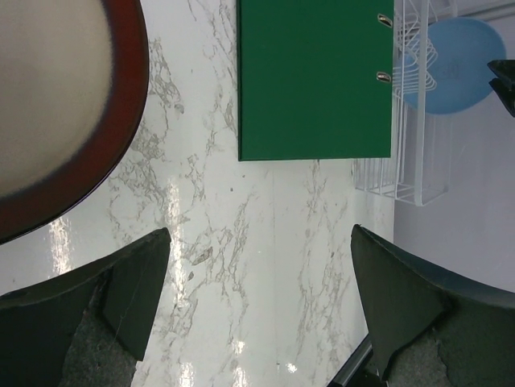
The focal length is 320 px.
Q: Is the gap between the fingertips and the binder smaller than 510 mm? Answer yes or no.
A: Yes
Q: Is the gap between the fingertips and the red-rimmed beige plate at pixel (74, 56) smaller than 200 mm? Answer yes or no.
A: Yes
